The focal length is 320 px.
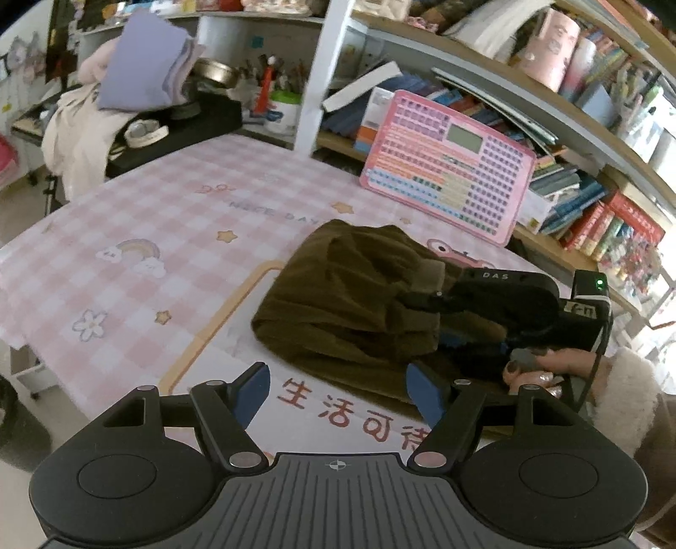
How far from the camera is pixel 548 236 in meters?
0.599

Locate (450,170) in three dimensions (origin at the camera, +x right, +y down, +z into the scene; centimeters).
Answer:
(20.7, -22.5, 53.3)

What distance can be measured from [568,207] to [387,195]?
1.368 feet

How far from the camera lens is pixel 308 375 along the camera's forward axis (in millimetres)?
261

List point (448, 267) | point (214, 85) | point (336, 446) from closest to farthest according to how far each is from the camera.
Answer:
1. point (336, 446)
2. point (448, 267)
3. point (214, 85)

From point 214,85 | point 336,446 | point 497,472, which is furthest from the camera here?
point 214,85

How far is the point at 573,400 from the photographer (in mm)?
171

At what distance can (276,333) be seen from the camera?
253mm

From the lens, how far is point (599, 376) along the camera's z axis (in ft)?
0.570

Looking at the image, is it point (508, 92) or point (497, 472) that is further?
point (508, 92)

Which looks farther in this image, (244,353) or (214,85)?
(214,85)

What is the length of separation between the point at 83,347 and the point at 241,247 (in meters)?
0.212

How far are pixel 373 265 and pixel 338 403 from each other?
0.449 feet

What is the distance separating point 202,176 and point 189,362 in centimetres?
34.5

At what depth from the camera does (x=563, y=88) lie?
0.374 m

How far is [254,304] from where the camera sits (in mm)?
302

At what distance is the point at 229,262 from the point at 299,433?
7.91 inches

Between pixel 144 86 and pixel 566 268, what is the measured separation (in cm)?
93.2

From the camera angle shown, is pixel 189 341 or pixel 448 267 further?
pixel 448 267

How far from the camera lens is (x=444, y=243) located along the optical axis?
0.498 meters

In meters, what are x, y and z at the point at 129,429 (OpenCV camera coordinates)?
(-0.054, 0.035, 0.062)

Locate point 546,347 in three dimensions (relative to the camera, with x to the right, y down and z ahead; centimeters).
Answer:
(16.6, 4.5, 21.2)

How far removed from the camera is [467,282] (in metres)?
0.231
